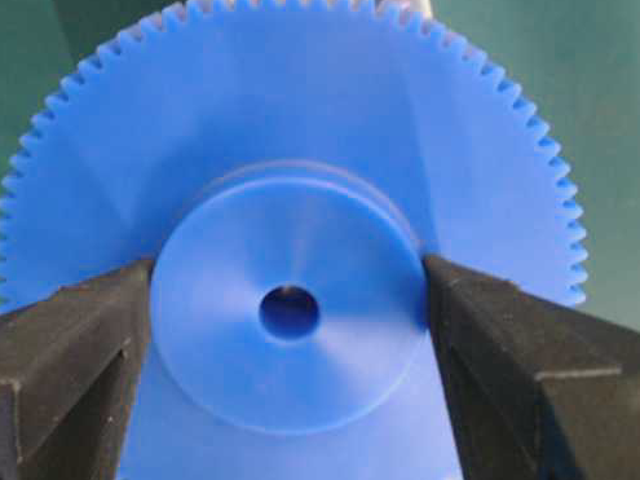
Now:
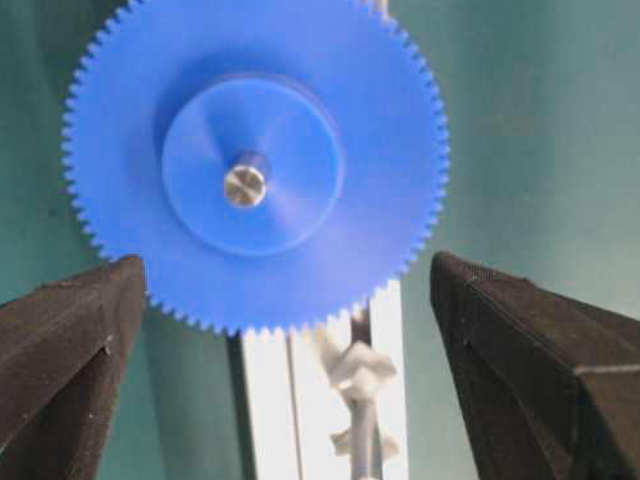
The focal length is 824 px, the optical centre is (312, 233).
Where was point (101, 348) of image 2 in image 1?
on the gripper
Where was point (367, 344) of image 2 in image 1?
hidden
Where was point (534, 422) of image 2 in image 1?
on the gripper
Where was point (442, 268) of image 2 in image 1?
on the gripper
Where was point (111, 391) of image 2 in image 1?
on the gripper
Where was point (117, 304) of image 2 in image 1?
on the gripper
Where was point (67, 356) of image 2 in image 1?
on the gripper
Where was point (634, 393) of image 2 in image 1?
on the gripper
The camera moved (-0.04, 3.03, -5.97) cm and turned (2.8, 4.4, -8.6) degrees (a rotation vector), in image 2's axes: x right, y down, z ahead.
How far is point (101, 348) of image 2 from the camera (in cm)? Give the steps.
Same point in image 1: it moves with the camera, so can't triangulate
Depth: about 14.0 cm
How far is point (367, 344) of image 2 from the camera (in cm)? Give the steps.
Same point in image 1: hidden, so can't triangulate
Depth: about 29.5 cm
